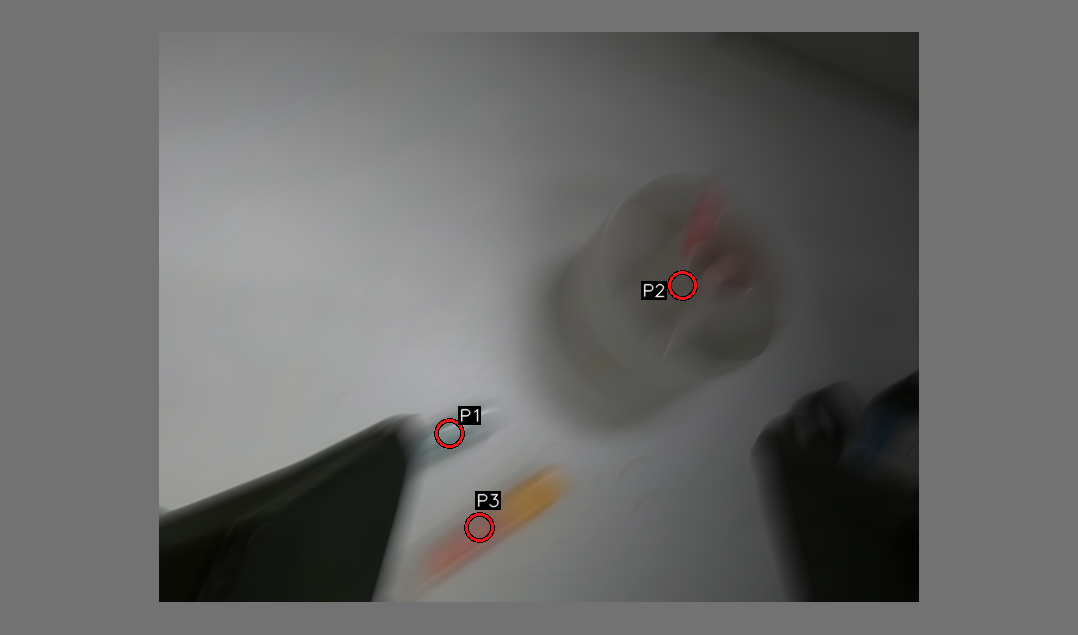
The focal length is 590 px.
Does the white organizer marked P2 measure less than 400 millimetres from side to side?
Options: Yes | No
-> Yes
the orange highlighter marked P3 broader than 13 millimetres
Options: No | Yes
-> Yes
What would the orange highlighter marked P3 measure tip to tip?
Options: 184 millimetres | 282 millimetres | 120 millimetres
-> 120 millimetres
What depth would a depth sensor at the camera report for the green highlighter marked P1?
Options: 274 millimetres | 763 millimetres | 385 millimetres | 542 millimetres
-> 385 millimetres
